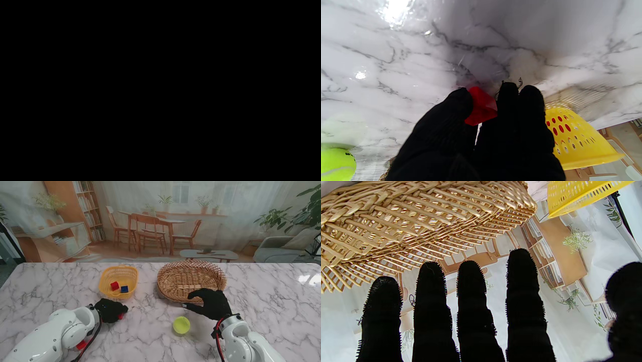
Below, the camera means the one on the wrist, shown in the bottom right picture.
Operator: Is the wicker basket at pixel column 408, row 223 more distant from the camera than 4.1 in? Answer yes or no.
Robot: yes
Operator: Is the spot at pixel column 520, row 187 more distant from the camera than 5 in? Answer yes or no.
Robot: yes
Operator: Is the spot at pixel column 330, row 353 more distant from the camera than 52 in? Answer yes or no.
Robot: no
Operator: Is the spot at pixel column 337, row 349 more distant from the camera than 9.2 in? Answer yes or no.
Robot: yes
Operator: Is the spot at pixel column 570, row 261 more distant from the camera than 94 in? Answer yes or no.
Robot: no
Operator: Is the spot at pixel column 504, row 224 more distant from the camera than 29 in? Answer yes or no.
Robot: no
